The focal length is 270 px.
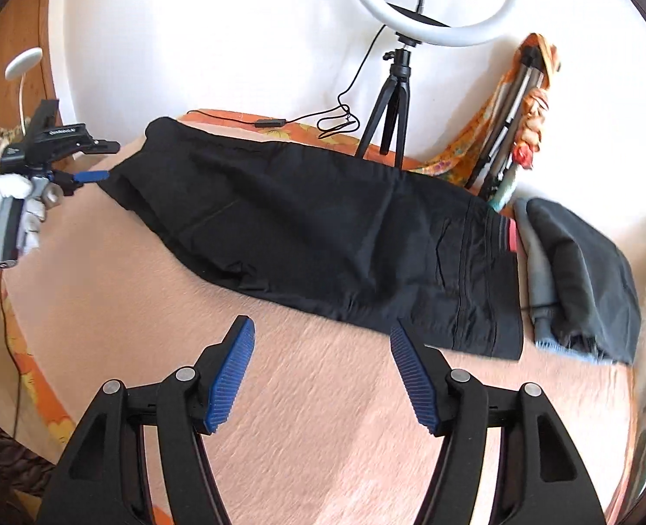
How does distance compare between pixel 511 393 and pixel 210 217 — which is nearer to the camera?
pixel 511 393

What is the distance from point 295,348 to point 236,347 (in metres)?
0.132

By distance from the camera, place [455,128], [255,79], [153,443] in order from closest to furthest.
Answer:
[153,443] < [455,128] < [255,79]

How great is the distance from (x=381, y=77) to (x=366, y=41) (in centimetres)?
7.6

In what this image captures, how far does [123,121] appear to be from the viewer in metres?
0.732

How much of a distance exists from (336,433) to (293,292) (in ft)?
0.416

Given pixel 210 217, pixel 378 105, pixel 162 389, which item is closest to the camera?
pixel 162 389

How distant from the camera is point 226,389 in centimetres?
7.8

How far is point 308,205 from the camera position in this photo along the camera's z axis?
0.328 m

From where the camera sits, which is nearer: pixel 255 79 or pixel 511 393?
pixel 511 393

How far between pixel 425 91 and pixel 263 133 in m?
0.312

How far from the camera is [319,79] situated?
0.434 meters

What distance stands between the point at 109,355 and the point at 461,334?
0.330 meters

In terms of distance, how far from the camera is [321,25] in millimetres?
348

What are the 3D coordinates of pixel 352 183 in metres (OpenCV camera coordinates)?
(0.041, -0.109, 0.362)

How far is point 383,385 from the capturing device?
20.5 centimetres

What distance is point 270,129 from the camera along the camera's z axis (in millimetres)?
483

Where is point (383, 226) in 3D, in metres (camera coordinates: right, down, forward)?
(0.074, -0.044, 0.320)

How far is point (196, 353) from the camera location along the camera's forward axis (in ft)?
0.654

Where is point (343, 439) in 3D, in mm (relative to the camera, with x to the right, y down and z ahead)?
(16, 135, 173)

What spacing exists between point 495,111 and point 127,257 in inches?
21.70

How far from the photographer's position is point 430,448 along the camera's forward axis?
17.1 cm

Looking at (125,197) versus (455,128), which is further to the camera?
(455,128)
